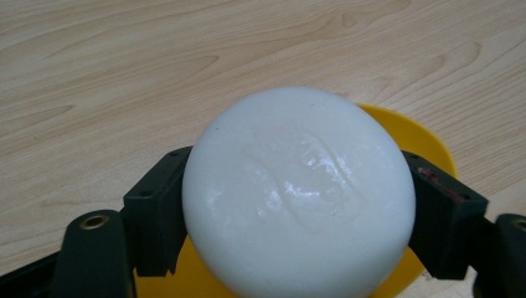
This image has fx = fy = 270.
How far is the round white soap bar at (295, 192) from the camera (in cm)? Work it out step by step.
Physical span ≈ 6.1 cm
Edge pixels: (182, 194), (413, 190)
Span in pixels = √((413 − 182)² + (194 − 190)²) = 231 px
Depth = focal length × physical span ÷ span in pixels = 270 × 6.1 ÷ 231 = 7.1 cm
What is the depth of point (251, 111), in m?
0.077
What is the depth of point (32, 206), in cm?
14.5
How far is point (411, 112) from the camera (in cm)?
17.6
